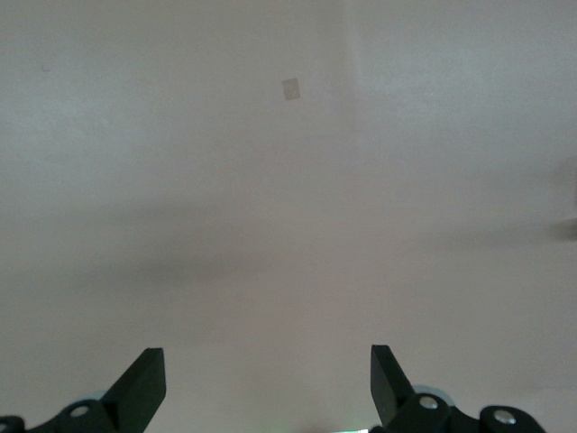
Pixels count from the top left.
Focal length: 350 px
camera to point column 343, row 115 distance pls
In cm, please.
54.3 cm
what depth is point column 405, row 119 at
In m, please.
0.546 m
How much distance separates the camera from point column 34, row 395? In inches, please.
25.3 in
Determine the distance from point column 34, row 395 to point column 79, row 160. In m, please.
0.452 m
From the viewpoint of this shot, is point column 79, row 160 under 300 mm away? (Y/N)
N
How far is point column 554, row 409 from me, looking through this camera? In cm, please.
66.7 cm
